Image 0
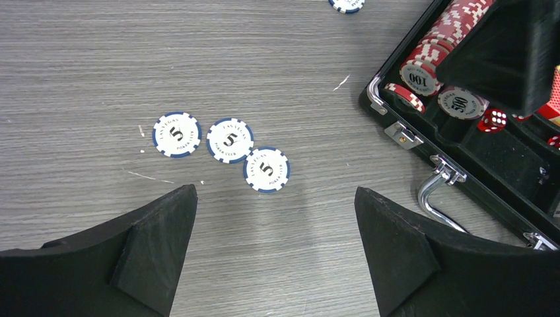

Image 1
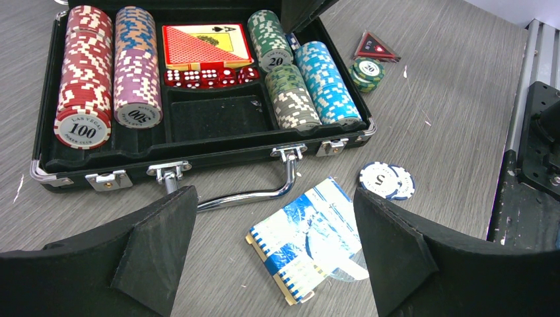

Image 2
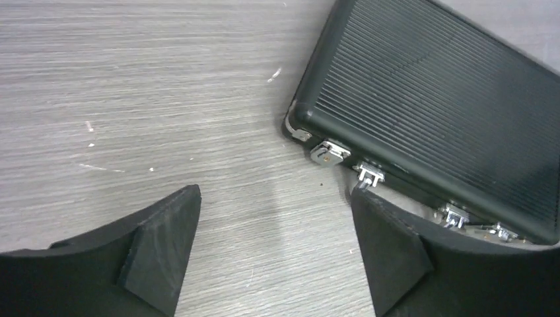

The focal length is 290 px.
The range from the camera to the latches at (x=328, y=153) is 26 cm.
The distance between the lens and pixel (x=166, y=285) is 11 cm.
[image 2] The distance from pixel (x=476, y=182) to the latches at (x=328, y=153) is 15 cm.
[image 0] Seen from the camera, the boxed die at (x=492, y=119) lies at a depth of 26 cm.
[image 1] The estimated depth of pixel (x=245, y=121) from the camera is 30 cm.
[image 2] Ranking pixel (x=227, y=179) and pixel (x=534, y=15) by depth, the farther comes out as pixel (x=534, y=15).
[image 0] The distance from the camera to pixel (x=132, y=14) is 26 cm.
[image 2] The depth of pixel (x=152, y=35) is 29 cm.
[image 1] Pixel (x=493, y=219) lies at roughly 30 cm from the camera.
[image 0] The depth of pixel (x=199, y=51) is 26 cm.
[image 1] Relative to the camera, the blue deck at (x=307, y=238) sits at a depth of 23 cm.
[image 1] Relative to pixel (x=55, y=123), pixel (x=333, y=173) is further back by 6 cm.
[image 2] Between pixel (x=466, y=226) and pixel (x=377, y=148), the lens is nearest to pixel (x=377, y=148).
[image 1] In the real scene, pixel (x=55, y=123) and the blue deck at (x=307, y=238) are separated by 22 cm, point to point.
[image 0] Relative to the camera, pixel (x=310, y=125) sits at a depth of 26 cm.
